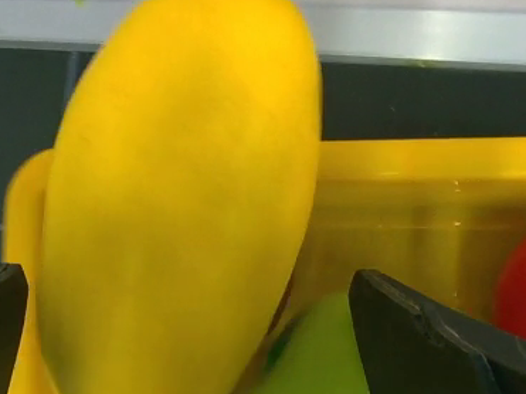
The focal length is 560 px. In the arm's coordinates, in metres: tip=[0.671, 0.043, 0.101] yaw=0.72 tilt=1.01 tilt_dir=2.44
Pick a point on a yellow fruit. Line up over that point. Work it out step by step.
Yellow fruit: pixel (179, 190)
Spot straight below the gripper: (188, 276)
Offset right in the picture ≈ 0.007 m
Offset up in the picture ≈ 0.018 m
Picture right, in the arm's axes = (cos(yaw), sin(yaw)) = (cos(0.72), sin(0.72)) = (0.752, 0.659)
Picture up, in the arm's axes = (-sin(yaw), cos(yaw)) = (-0.659, 0.752)
Move = offset right × picture right + offset up × picture up = 0.007 × (0.752, 0.659) + 0.018 × (-0.659, 0.752) = (-0.007, 0.018) m
New position = tip + move = (0.671, 0.043) + (-0.007, 0.018) = (0.664, 0.061) m
Length of the move = √((-0.007)² + 0.018²) = 0.019 m
Lined up before moving (within 0.02 m)? 0.019 < 0.02, so yes
